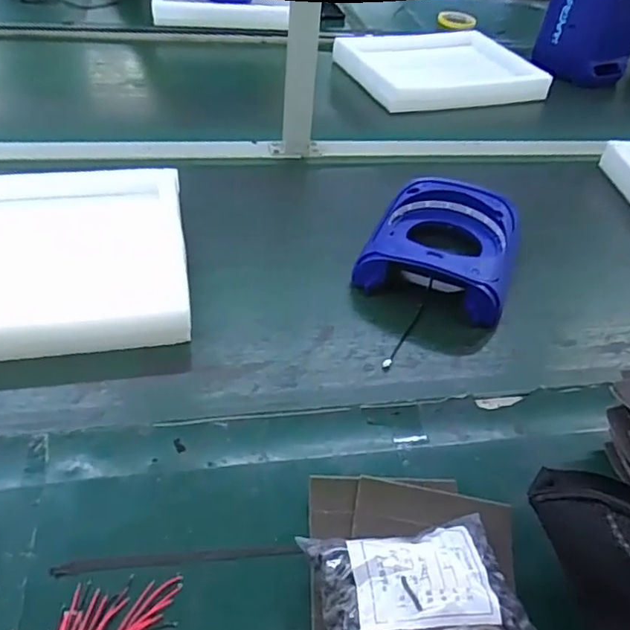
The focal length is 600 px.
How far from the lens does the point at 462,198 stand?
758mm

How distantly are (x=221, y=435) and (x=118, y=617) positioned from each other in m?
0.16

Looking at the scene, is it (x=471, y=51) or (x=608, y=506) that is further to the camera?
(x=471, y=51)

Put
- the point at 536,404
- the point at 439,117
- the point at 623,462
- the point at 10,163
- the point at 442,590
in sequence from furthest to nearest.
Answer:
the point at 439,117 → the point at 10,163 → the point at 536,404 → the point at 623,462 → the point at 442,590

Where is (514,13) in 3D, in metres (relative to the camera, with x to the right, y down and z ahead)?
(0.487, -0.736, 1.454)

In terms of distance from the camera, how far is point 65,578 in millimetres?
418

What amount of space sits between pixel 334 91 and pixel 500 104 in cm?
31.4

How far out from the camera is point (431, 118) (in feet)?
3.50

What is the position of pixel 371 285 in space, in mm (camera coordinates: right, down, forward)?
(64, -33, 674)

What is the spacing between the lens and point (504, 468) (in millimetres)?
513

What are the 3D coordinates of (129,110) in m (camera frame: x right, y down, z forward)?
(-0.648, -0.715, 2.079)

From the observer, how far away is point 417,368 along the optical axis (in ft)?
2.00

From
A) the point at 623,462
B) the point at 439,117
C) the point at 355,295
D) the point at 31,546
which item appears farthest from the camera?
the point at 439,117

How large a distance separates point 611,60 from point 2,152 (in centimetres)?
110.1

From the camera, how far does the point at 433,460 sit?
51.7 cm

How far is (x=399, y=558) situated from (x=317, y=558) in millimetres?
57

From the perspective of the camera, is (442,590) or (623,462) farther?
(623,462)

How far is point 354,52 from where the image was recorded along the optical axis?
110.0cm

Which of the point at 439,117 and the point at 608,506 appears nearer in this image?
the point at 608,506

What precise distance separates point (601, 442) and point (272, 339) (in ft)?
1.07

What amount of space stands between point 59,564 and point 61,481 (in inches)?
2.82

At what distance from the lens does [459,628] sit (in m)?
0.36

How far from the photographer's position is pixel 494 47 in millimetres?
1196
